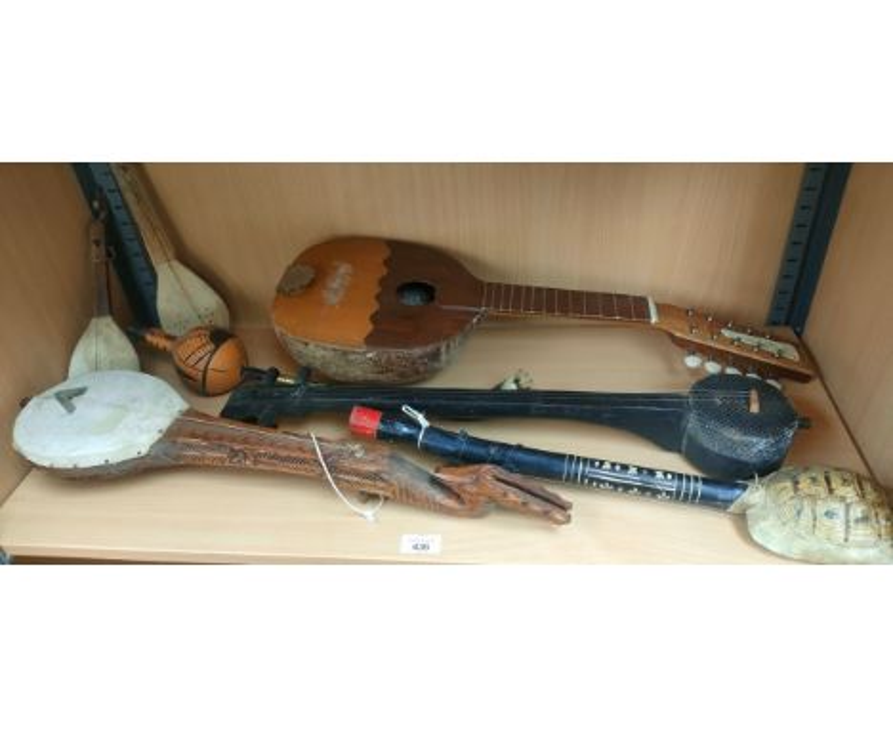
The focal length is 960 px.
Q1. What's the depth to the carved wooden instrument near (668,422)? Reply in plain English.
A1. That's 103.1cm.

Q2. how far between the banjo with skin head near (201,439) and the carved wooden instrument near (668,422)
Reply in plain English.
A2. Just about 50.4cm.

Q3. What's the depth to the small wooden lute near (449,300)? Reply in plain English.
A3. About 112.3cm.

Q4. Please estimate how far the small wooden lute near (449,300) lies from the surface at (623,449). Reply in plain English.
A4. approx 26.3cm

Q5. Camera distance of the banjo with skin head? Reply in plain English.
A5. 103.3cm or so.

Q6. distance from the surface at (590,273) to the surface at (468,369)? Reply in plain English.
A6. About 19.1cm.

